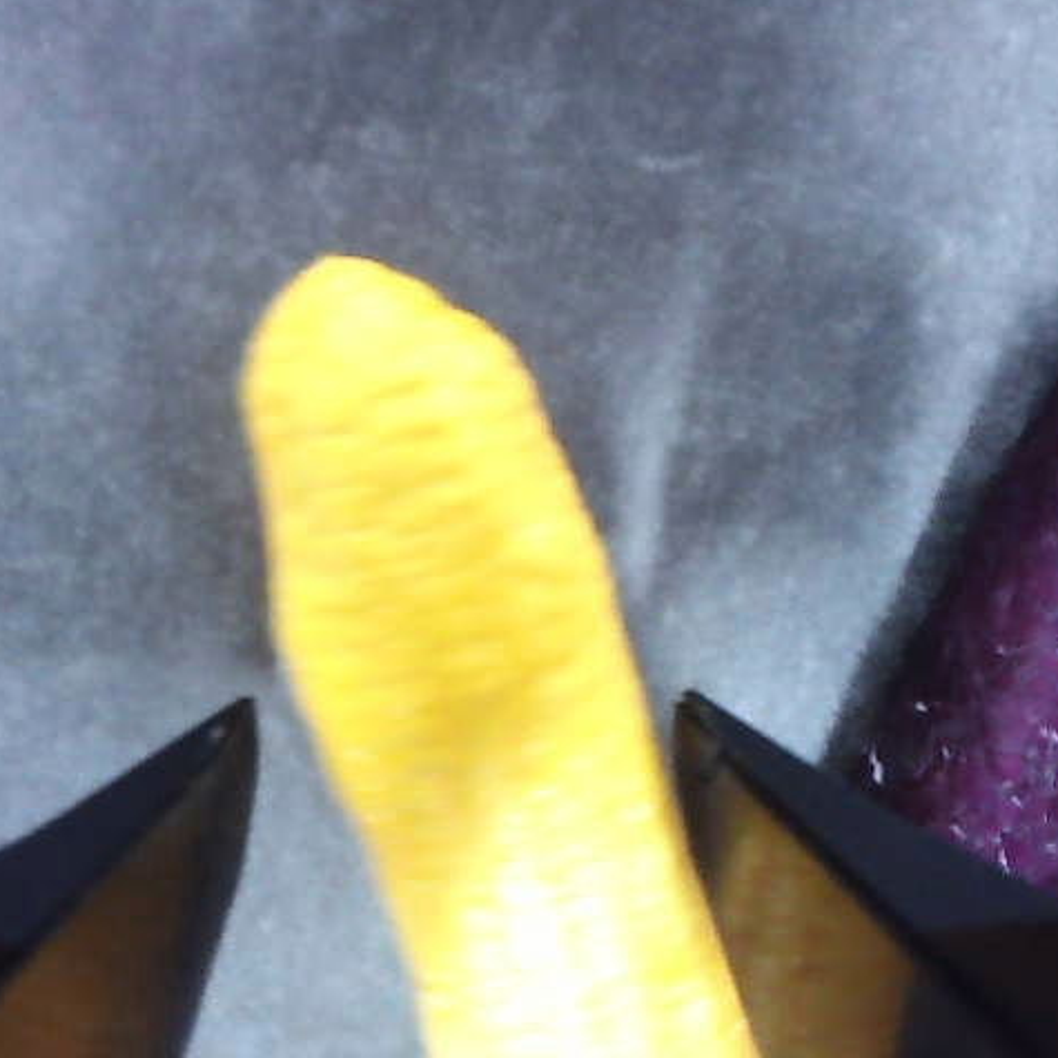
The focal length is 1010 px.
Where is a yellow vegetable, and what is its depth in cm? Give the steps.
Pixel: (451, 702)
Edges: (310, 728), (625, 631)
Size in the image = √((625 − 310)² + (728 − 631)²) = 330 px
Physical size ≈ 4.0 cm
Depth = focal length × physical size ÷ size in the image = 1010 × 4.0 ÷ 330 = 12.2 cm
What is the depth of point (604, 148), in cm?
14.9
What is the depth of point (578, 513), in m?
0.123
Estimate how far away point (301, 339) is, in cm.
11.5
